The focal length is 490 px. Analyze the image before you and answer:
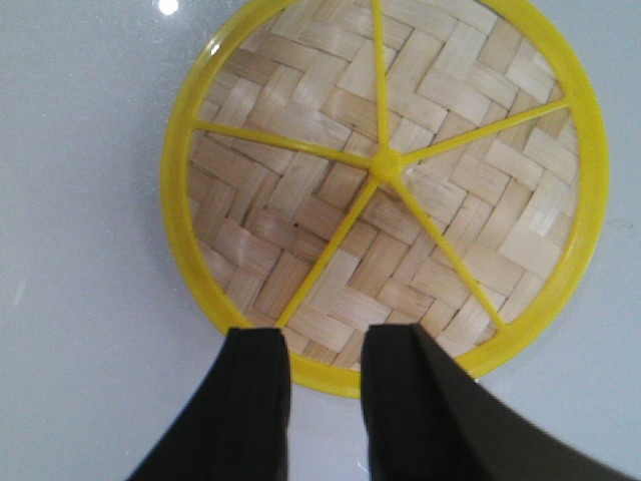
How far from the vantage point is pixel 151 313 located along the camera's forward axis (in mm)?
265

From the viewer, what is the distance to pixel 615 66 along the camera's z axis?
0.862ft

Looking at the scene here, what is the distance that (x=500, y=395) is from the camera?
0.857ft

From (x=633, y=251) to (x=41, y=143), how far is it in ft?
1.049

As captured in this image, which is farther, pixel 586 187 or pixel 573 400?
pixel 573 400

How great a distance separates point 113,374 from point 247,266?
100 millimetres

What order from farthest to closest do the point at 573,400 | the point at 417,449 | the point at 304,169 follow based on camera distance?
the point at 573,400
the point at 304,169
the point at 417,449

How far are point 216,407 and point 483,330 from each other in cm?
18.2

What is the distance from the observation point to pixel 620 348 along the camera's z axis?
0.261 meters

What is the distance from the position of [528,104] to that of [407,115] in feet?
0.197

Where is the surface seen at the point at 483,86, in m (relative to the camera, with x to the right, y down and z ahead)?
(0.078, -0.067, 0.232)

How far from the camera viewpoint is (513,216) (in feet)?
0.758

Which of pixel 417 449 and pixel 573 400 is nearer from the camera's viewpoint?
pixel 417 449

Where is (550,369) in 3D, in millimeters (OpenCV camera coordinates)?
(122, 73, 261)

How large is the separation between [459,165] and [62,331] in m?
0.221

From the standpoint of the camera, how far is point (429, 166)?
0.225 meters

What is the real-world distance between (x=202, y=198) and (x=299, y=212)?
0.164 ft

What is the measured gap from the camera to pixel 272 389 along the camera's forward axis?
8.8cm

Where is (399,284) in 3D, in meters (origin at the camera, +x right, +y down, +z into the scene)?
(0.038, 0.026, 0.229)

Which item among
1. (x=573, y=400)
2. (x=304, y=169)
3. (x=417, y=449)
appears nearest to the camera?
(x=417, y=449)

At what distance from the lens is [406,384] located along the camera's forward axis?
0.303 feet

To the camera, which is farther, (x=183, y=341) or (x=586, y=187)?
(x=183, y=341)

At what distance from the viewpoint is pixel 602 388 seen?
26.0cm
